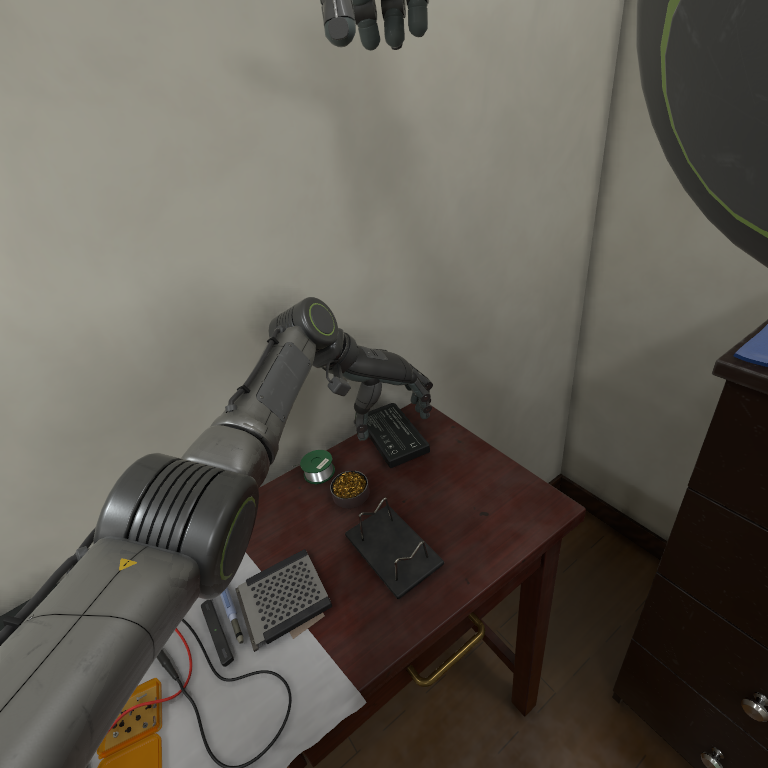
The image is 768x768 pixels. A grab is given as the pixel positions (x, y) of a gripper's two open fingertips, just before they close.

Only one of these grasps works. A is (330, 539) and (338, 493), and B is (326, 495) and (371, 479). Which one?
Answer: B

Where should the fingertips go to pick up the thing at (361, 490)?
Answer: [[326, 498], [375, 485]]

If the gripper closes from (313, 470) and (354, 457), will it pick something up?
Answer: No

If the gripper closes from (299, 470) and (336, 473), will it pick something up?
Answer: Yes

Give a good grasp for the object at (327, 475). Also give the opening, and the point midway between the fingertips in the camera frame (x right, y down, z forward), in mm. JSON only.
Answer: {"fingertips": [[297, 477], [339, 463]], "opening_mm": 73, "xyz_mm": [-112, 147, 782]}

